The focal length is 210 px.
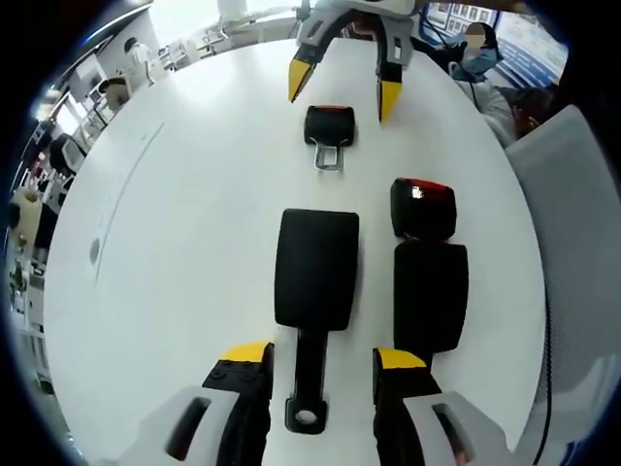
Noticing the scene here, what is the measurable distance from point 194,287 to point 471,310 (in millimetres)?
226

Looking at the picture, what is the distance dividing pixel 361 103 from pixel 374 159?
0.337 ft

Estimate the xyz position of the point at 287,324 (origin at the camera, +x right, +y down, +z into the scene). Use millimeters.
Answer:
(-18, 46, 114)

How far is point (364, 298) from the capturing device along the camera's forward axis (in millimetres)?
136

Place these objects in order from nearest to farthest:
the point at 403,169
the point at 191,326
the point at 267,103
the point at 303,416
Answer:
the point at 303,416
the point at 191,326
the point at 403,169
the point at 267,103

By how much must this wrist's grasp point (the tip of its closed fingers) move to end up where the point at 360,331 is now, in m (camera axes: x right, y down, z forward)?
(0.025, -0.001, 0.014)

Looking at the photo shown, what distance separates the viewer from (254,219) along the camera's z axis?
0.512 feet

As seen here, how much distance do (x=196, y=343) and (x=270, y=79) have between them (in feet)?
1.17

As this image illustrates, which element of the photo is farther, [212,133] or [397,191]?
[212,133]

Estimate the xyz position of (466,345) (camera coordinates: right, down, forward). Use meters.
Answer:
(0.121, 0.080, 0.121)

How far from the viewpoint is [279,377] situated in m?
0.12

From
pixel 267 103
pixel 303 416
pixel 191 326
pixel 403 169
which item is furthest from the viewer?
pixel 267 103

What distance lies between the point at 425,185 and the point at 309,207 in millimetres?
92

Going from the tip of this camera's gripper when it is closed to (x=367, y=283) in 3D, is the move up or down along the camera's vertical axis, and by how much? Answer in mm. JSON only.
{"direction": "up", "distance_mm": 33}

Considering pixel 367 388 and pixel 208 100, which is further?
pixel 208 100

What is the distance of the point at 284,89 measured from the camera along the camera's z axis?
0.22 meters

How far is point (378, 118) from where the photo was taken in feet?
0.64

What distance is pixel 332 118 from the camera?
163mm

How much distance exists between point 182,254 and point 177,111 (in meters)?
0.28

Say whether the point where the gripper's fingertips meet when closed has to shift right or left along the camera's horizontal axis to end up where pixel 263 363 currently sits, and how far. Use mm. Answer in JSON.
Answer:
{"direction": "left", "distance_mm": 29}

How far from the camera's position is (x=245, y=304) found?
0.14 m

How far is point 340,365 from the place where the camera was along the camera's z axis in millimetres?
122

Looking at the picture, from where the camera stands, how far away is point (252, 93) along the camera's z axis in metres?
0.22

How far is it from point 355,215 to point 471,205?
0.442 ft

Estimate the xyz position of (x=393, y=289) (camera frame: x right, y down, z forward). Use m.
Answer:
(0.054, 0.030, 0.137)

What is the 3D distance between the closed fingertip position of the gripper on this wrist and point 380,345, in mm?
42

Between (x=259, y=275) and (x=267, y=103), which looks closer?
(x=259, y=275)
